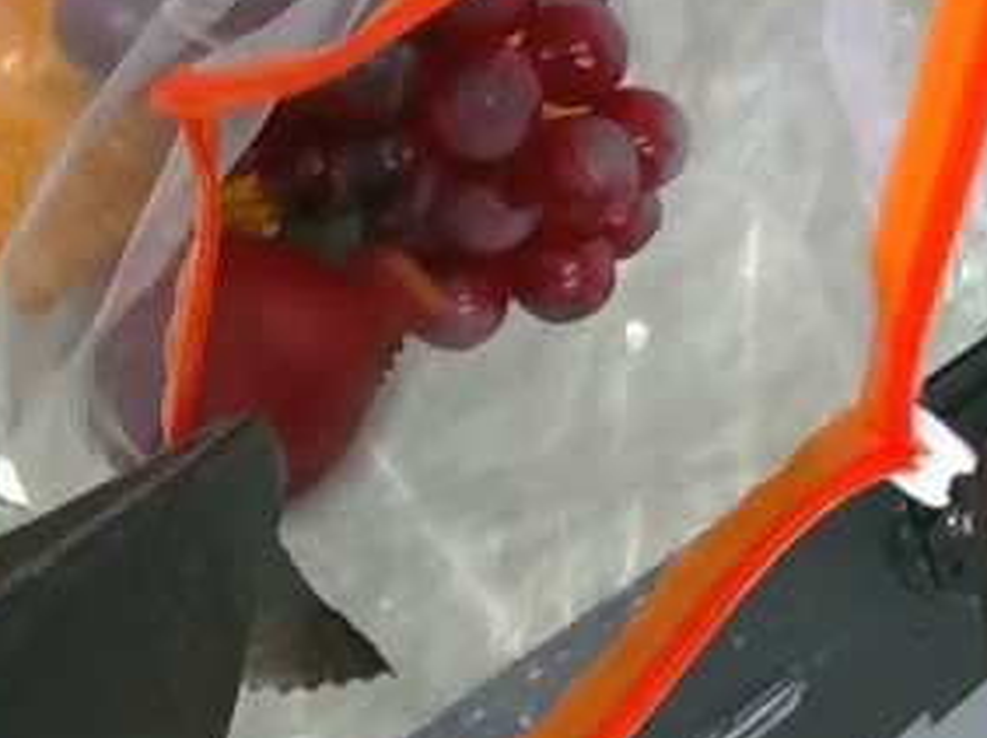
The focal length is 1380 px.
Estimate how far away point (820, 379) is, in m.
0.471
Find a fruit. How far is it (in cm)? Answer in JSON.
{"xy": [579, 43], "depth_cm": 26.3}
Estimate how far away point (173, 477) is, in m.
0.123
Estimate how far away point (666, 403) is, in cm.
42.9
